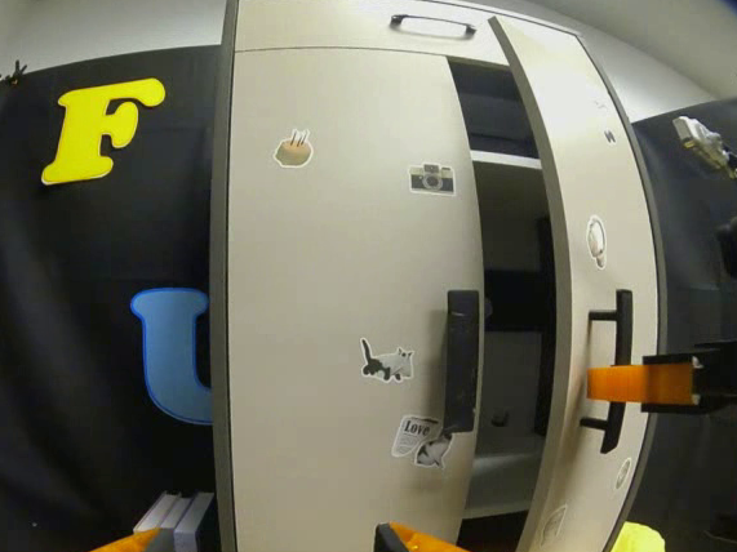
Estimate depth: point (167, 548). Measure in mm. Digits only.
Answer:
104
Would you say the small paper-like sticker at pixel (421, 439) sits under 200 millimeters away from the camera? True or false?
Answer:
False.
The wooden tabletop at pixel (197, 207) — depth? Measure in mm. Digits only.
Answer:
Not in frame.
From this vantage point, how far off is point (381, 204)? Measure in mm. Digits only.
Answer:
416
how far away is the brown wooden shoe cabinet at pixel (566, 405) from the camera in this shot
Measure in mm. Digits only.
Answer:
Not in frame.
